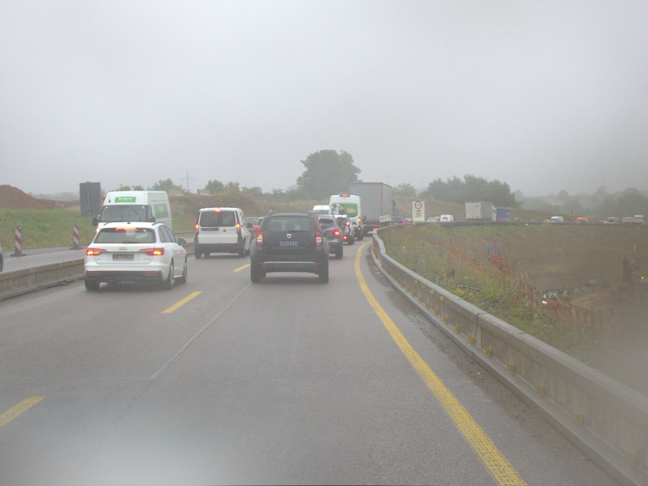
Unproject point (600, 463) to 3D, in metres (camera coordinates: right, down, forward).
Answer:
(1.72, 1.37, 8.67)

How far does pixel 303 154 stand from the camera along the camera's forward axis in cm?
3103

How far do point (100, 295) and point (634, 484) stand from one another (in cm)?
2075

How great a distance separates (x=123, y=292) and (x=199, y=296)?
2.06m

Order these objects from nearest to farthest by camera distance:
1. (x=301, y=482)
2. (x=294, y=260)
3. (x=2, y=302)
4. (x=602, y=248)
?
(x=602, y=248)
(x=301, y=482)
(x=2, y=302)
(x=294, y=260)

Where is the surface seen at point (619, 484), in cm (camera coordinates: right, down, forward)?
(188, 152, 884)

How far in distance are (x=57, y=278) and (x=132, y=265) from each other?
287cm

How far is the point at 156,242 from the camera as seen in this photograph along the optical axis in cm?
2764

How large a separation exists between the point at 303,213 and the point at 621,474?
23519 mm

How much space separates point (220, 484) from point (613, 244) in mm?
2645

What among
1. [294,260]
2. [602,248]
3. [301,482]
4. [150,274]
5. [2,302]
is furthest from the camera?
[294,260]

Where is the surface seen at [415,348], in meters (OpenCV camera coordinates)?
(1.06, 1.22, 16.12)

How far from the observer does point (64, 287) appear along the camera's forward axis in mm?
27449

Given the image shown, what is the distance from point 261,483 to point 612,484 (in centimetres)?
198

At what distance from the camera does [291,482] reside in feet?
26.4

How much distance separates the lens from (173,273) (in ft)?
90.9

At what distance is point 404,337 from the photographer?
57.7ft

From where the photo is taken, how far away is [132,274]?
2753cm

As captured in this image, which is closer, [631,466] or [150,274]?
[631,466]

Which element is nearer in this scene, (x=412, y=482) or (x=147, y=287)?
(x=412, y=482)

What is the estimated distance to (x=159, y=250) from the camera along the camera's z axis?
27623 millimetres

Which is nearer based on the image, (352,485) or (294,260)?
(352,485)

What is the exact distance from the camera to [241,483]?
7996mm
